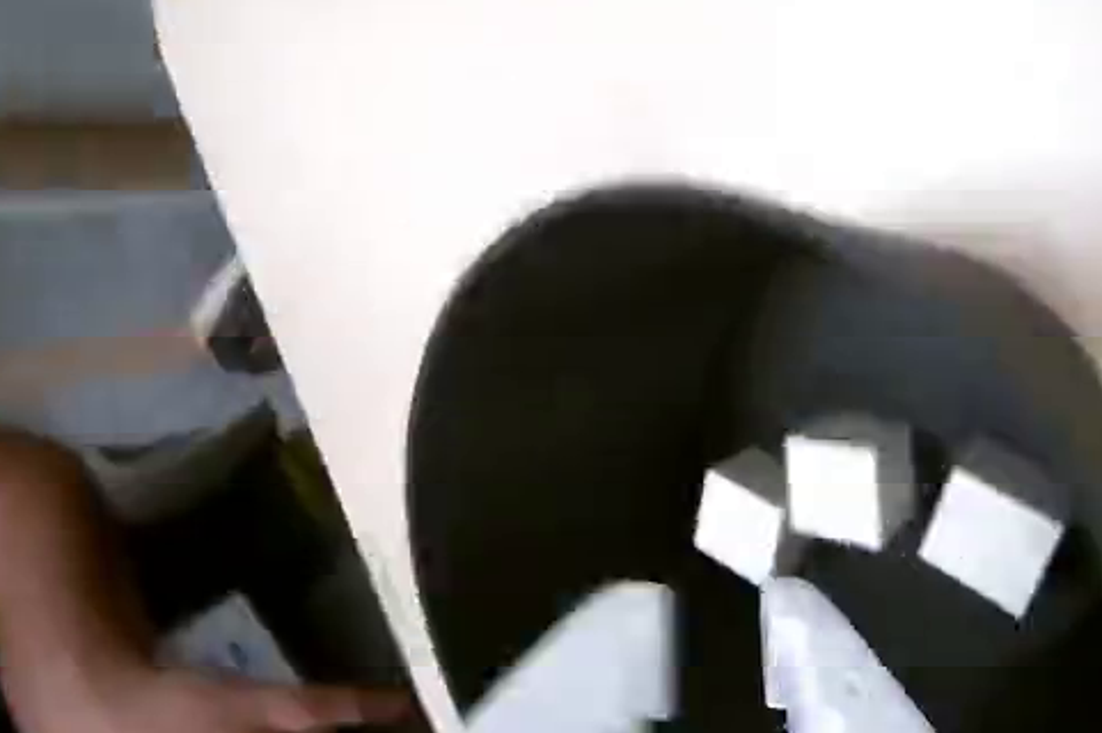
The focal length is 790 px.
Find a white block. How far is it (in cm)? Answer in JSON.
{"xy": [993, 537], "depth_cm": 17.0}
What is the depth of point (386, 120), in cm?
31.6
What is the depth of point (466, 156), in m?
0.28
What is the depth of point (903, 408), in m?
0.20
